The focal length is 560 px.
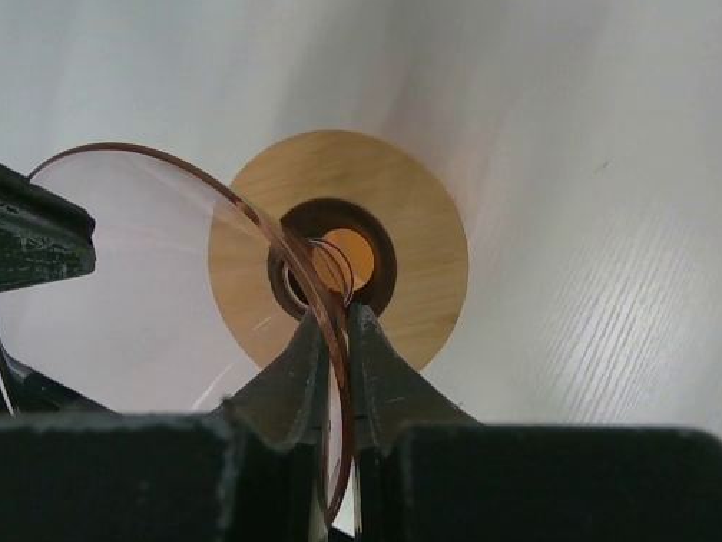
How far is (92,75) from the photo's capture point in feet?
1.411

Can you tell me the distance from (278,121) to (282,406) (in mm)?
339

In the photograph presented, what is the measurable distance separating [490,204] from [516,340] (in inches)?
3.57

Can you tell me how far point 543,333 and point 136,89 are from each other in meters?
0.346

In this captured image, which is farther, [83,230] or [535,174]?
[535,174]

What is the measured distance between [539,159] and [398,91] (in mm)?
100

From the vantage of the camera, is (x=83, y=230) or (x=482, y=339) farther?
(x=482, y=339)

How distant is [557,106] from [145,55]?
0.300m

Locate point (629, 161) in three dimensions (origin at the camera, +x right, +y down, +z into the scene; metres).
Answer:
(0.160, -0.066, 0.335)

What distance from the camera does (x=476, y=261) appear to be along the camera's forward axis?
0.370 meters

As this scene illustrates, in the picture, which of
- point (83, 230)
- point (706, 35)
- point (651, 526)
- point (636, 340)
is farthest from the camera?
point (636, 340)

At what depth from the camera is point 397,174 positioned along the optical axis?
24.2cm

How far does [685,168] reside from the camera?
32.7 centimetres

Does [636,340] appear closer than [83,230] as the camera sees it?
No

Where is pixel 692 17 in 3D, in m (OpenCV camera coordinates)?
(0.187, -0.143, 0.313)

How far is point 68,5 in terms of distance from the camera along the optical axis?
0.426 metres

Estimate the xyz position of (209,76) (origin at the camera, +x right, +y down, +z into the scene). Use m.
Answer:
(-0.111, -0.142, 0.402)

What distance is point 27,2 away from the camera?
0.437 meters

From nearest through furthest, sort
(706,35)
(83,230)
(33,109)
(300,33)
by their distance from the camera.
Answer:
(83,230), (706,35), (300,33), (33,109)

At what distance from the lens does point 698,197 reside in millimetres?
328

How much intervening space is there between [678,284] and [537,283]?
8.0cm

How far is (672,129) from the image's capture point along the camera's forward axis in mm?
326

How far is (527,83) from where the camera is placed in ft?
1.125
